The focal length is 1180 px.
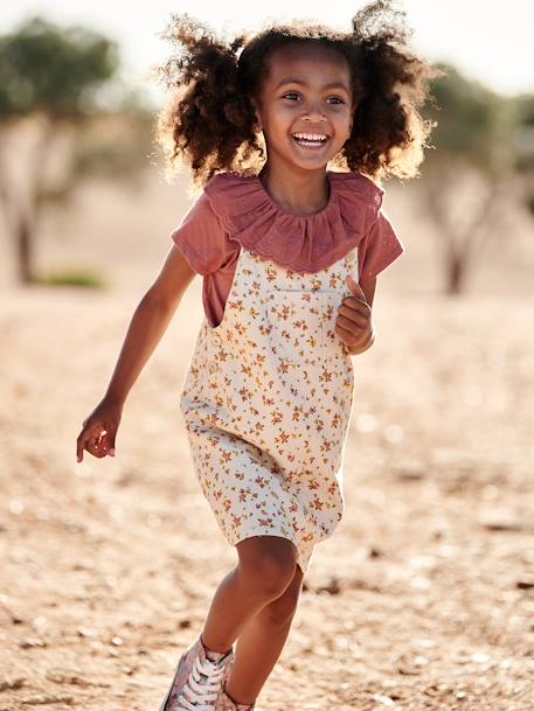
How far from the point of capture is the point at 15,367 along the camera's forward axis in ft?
30.8

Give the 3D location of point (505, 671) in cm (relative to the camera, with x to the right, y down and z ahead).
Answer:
(75, 100, 372)

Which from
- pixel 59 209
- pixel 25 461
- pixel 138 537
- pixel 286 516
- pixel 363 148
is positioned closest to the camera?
pixel 286 516

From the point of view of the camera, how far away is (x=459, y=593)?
473 cm

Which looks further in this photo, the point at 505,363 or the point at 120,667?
the point at 505,363

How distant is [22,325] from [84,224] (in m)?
34.4

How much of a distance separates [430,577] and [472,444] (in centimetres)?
272

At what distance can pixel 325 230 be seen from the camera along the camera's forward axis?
3139mm

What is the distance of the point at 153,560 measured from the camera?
5152mm

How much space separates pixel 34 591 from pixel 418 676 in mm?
1556

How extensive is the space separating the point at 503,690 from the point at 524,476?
3368 millimetres

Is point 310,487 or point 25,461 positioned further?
point 25,461

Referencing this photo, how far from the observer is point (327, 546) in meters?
5.56

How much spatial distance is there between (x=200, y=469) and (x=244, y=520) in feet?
0.80

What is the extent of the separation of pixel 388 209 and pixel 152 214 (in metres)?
10.1

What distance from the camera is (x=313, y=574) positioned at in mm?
5012

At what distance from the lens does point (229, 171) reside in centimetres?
338

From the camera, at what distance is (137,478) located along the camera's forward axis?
6.70 m

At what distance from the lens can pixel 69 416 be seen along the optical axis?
7.88 meters

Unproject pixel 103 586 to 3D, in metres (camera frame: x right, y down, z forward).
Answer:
(-0.65, 0.92, 4.68)

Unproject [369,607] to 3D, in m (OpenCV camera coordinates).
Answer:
(0.40, 0.98, 4.60)

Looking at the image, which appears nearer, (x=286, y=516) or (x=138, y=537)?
(x=286, y=516)

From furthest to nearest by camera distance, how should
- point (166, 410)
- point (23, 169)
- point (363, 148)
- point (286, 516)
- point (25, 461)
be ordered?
point (23, 169) > point (166, 410) > point (25, 461) > point (363, 148) > point (286, 516)
